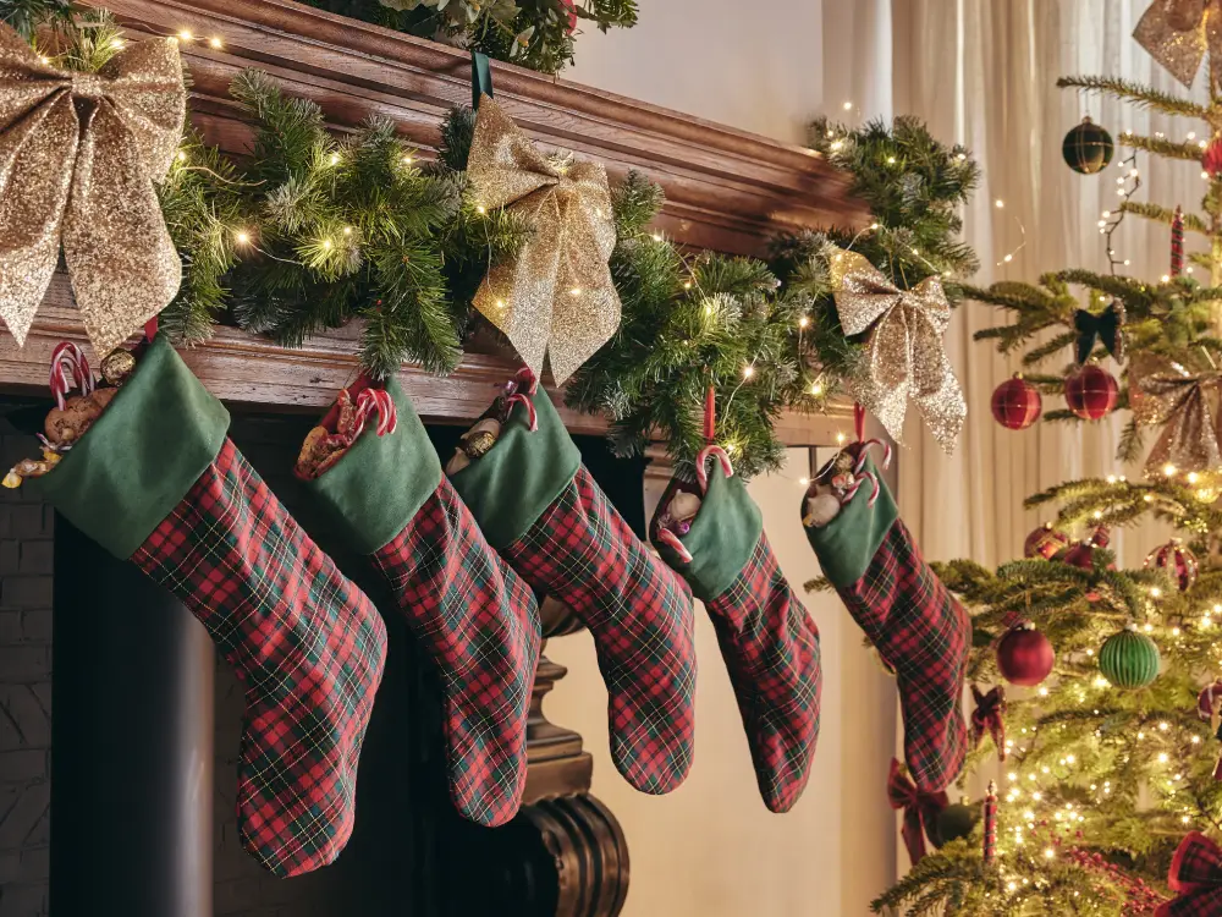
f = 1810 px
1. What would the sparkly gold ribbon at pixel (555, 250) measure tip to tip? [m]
0.27 m
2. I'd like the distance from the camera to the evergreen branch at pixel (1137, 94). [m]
2.15 m
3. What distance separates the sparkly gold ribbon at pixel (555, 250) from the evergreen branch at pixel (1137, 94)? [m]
0.84 m
